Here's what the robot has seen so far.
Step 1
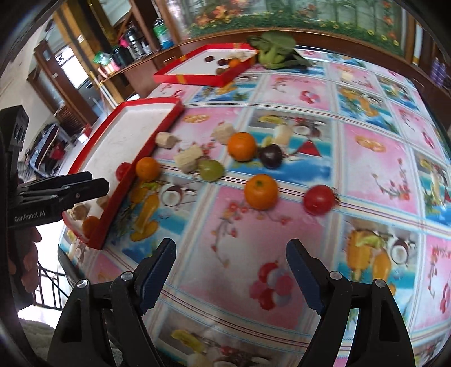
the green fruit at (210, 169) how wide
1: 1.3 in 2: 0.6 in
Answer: 1
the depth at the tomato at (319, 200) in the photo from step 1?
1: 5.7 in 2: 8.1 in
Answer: 1
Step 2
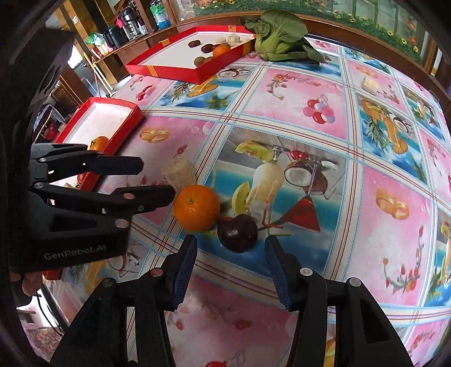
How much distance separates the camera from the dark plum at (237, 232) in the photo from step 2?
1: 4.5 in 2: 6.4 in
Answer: 1
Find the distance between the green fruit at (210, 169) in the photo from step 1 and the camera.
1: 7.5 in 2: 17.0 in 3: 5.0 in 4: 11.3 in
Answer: 1
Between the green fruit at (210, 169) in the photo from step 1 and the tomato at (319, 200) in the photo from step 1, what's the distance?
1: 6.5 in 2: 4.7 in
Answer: 2
